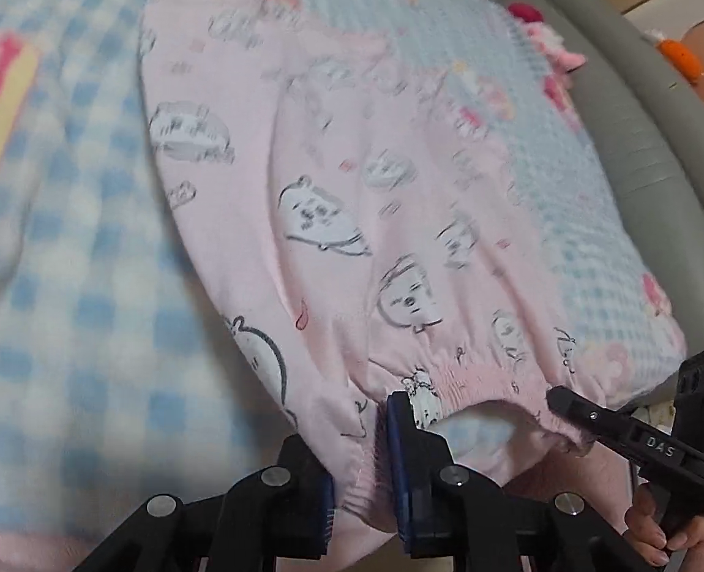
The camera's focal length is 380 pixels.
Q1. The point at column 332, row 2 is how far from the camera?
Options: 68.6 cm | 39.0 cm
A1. 39.0 cm

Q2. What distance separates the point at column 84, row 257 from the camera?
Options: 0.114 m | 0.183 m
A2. 0.114 m

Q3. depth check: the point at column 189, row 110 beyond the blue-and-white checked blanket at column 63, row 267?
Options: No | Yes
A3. Yes

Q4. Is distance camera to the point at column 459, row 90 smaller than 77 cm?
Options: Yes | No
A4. Yes

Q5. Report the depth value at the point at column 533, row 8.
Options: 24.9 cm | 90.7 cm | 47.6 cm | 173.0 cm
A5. 90.7 cm

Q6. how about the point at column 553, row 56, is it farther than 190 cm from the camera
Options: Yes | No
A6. No

